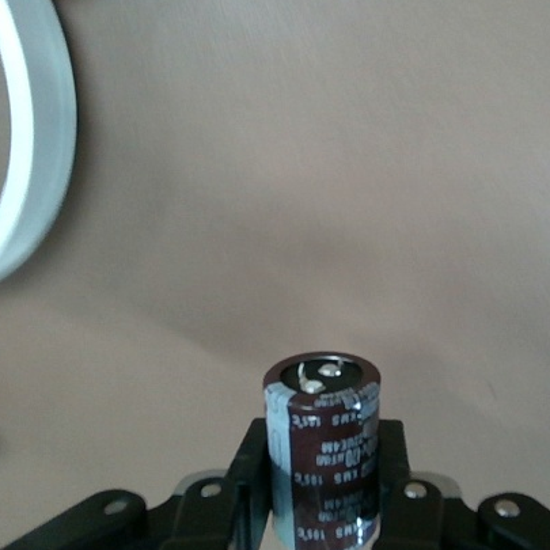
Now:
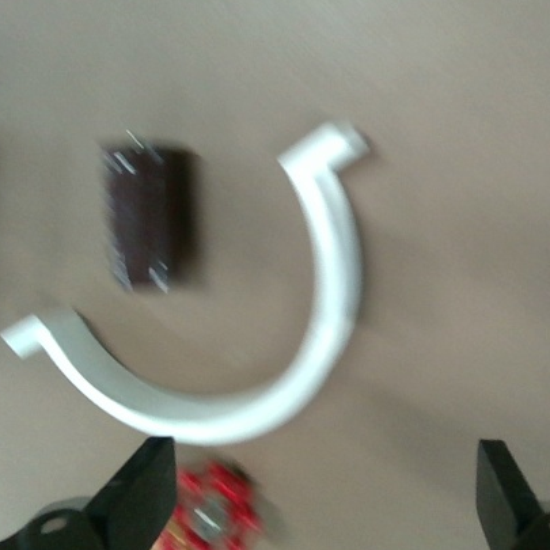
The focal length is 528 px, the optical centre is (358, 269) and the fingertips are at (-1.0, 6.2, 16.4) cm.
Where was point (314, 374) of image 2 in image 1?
[9, 238]
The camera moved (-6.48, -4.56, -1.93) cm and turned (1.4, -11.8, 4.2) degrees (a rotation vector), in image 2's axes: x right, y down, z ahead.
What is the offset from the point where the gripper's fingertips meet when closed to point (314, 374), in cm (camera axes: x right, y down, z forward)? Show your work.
In image 1: (9, 238)
Lens distortion: small
Corrected for the turn = (9, 238) rotated by (-1.4, 11.8, -4.2) degrees = (148, 273)
Disparity in x = 148 - 314 = -166 px
Pixels from centre = 148 - 358 = -210 px
Depth = (focal length * move right - pixels from centre * move ahead) / disparity = (528 * (-6.48) - (-210) * (-1.93)) / (-166) = (-3421.44 - 405.3) / (-166) = -3826.74 / (-166) = 23.1 cm
Right of the camera = (x - centre x) * depth / focal length = (314 - 358) * 23.1 / 528 = -1.9 cm
Down from the camera = (y - centre y) * depth / focal length = (374 - 269) * 23.1 / 528 = 4.6 cm
Offset = (right, down, depth) - fingertips = (-1.9, 4.6, 23.1) - (-1.0, 6.2, 16.4) = (-0.9, -1.6, 6.7) cm
Between the fingers? no
